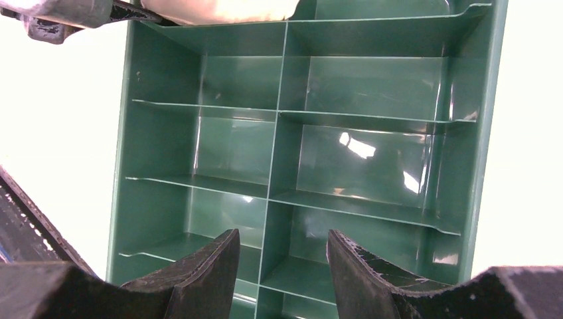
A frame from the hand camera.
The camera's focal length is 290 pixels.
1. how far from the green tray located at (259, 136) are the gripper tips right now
roughly 13.9 cm
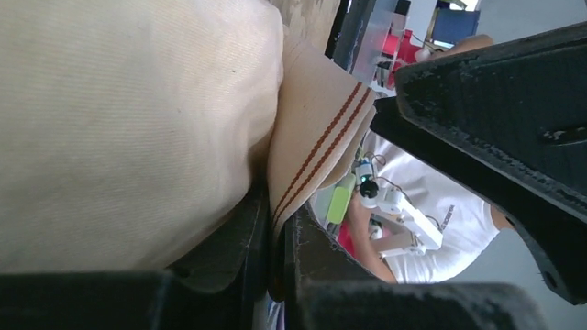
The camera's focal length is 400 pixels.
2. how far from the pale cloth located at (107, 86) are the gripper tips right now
roughly 9.0 cm
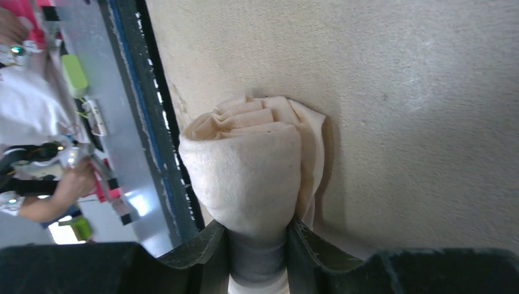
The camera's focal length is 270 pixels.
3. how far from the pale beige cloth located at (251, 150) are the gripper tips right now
roughly 5.8 cm
